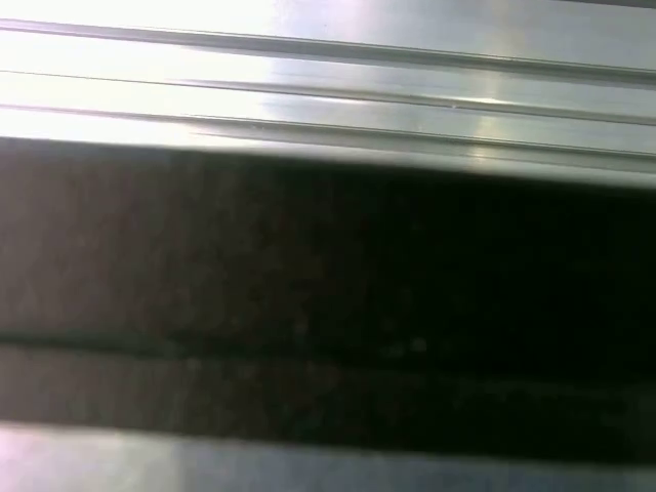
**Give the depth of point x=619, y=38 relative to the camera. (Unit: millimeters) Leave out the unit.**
189

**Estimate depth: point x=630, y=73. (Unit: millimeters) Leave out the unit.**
189

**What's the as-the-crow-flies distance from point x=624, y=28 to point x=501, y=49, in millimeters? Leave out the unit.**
58

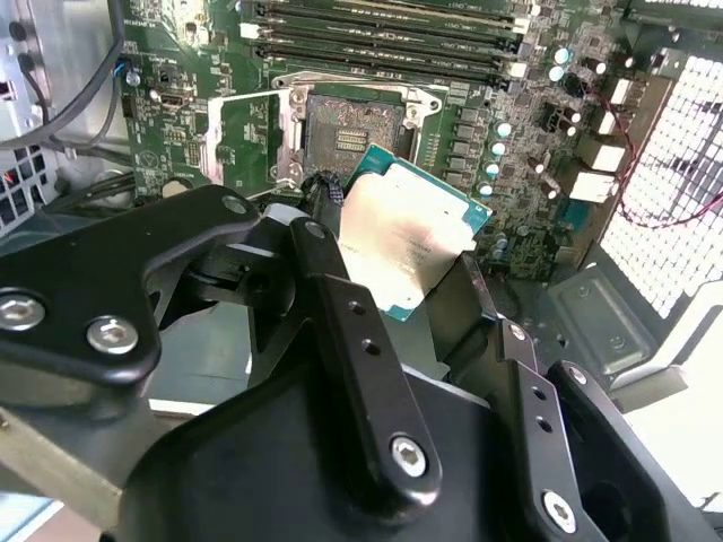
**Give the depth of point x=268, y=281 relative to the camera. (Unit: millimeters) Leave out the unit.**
110

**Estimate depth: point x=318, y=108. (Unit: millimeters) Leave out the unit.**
273

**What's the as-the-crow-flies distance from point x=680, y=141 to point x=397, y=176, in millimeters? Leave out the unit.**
175

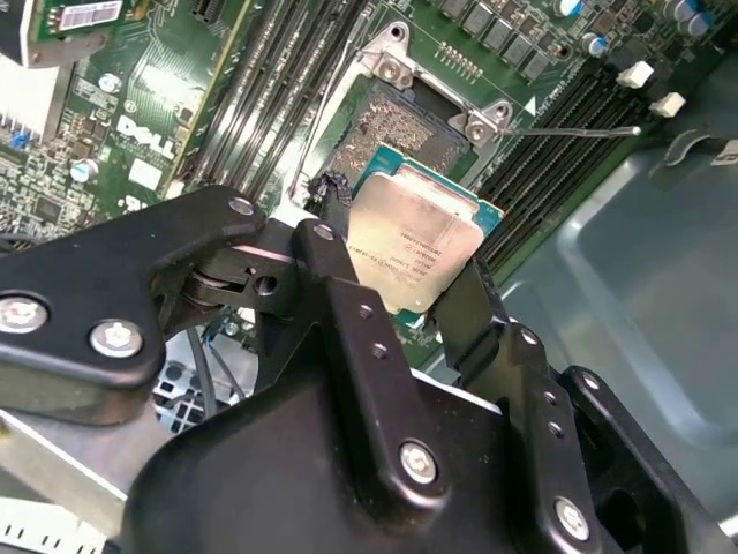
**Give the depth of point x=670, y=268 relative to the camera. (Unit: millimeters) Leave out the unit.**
170

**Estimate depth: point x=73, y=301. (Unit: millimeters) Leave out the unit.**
64

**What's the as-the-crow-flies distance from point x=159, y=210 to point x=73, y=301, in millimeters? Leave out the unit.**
32

